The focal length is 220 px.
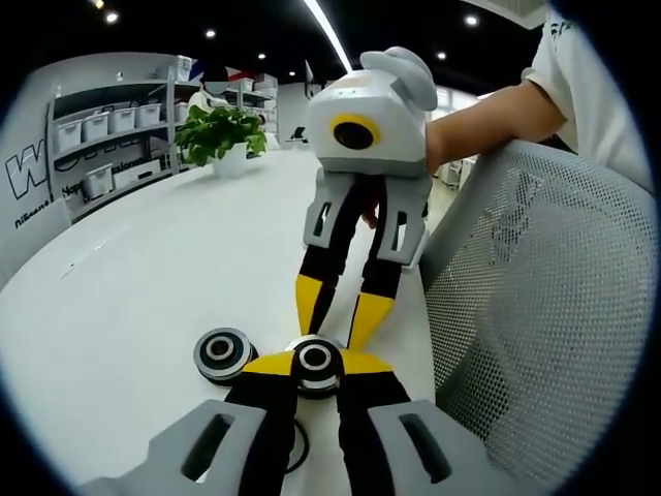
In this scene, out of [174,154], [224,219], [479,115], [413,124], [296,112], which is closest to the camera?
[413,124]

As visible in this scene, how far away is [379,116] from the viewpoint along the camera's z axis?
0.087 m

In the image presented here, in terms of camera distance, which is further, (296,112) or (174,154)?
(296,112)

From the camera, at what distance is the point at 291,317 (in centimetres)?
17.6

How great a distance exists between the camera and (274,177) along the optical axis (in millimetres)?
683

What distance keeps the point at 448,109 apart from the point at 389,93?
6461 mm

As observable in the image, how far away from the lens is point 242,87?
2641 millimetres

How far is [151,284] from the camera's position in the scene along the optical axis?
198 mm

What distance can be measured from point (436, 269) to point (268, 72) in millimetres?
5691

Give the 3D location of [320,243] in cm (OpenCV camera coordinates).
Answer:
(-0.4, -0.6, 15.4)

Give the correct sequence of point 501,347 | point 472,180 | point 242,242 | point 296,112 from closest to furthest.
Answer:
1. point 501,347
2. point 472,180
3. point 242,242
4. point 296,112

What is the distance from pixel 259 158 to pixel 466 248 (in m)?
1.333

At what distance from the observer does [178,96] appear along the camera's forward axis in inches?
74.00

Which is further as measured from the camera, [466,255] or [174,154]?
[174,154]

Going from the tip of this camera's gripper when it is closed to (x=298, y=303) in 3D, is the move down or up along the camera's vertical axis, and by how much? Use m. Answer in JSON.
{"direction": "up", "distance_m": 0.023}

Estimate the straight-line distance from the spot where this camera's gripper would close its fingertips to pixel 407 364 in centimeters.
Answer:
6.4

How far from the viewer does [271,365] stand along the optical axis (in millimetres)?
89

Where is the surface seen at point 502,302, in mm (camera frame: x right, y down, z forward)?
(140, 40, 128)

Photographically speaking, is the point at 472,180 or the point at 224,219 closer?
the point at 472,180

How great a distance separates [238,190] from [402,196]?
520 mm

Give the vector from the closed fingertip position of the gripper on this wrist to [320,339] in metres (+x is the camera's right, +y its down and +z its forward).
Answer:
(-0.007, 0.000, 0.023)

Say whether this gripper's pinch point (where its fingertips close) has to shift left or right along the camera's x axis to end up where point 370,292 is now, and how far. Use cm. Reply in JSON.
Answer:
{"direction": "right", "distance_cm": 2.4}

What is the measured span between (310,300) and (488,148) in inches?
10.06

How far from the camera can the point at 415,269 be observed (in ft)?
0.783

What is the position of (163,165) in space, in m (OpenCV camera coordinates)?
(-2.013, -1.076, 2.005)

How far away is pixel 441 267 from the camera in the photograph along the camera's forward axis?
0.219m

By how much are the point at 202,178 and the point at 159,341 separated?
0.851 meters
